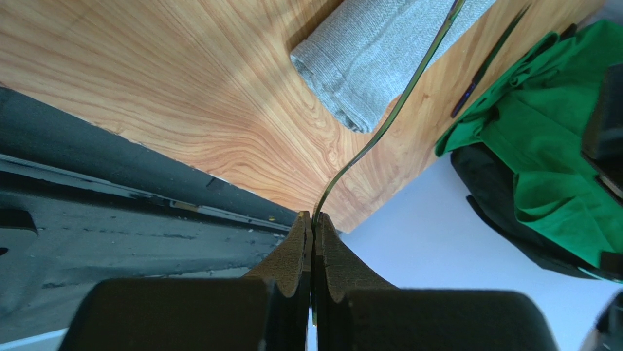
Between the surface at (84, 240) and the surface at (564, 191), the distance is 23 inches.
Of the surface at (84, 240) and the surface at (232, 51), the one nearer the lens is the surface at (232, 51).
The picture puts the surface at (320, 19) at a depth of 6 inches.
